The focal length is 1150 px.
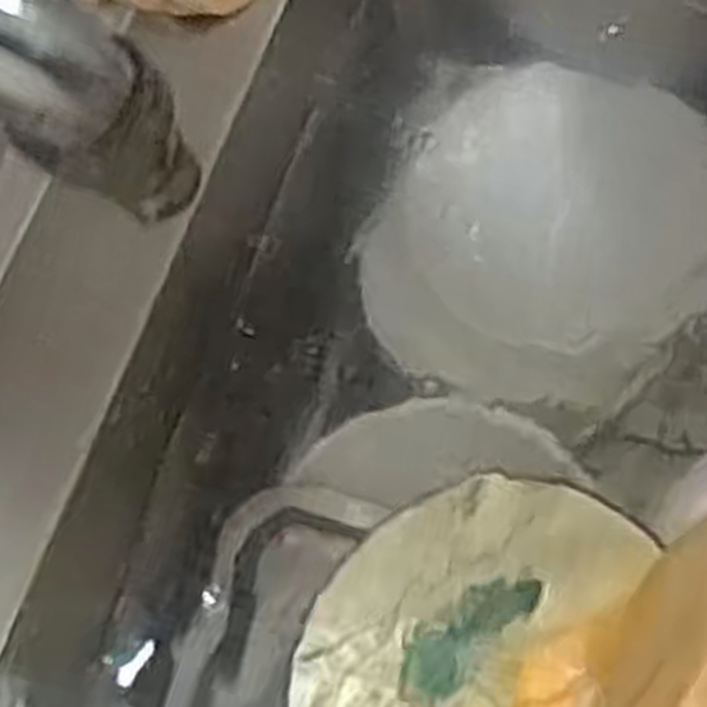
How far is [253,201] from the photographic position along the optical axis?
1.649ft

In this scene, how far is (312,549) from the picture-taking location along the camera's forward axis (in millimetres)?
510

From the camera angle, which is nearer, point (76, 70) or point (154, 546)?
point (76, 70)

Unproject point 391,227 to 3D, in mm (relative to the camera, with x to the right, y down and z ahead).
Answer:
(17, -57, 518)

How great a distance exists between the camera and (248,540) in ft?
1.579

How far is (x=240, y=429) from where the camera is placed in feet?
1.621

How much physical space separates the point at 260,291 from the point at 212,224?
0.114 ft

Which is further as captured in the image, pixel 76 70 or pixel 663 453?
pixel 663 453

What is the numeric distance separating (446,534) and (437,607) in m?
0.028

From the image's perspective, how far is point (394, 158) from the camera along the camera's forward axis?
51.4cm

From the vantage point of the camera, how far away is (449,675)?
1.456 ft

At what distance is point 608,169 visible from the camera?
0.522 m

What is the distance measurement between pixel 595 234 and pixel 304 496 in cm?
17.2

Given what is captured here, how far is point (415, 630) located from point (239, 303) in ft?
0.500

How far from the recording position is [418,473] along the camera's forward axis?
496 mm

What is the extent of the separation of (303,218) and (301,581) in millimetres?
155

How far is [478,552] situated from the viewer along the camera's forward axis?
18.37 inches

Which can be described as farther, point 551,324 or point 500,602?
point 551,324

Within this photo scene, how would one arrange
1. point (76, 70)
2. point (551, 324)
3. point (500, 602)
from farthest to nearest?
point (551, 324)
point (500, 602)
point (76, 70)

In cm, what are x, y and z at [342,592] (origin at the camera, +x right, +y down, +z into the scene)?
(-0.3, 9.4, 47.4)

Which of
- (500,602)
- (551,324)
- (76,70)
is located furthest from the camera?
(551,324)

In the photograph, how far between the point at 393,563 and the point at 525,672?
7.0 centimetres

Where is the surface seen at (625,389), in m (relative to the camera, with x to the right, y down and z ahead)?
(0.116, 0.016, 0.485)
